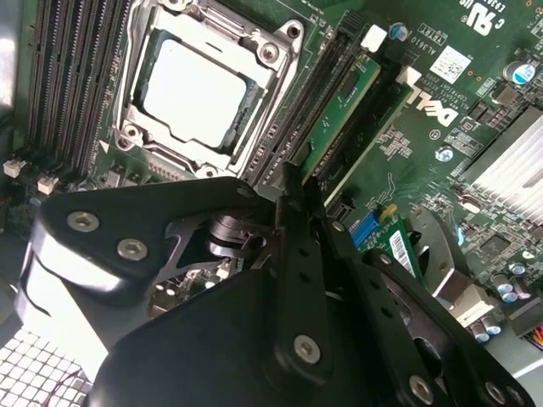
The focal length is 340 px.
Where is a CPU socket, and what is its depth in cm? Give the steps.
Location: (206, 80)
Endpoints: (123, 70), (279, 105)
Apparent span = √((279 - 123)² + (105 - 70)²) = 160 px
Actual span ≈ 7.8 cm
Distance from the camera = focal length · actual span / apparent span = 340 · 7.8 / 160 = 16.6 cm
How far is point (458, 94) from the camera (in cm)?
15.1
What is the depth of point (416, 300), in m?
0.106
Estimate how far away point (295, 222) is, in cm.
12.0
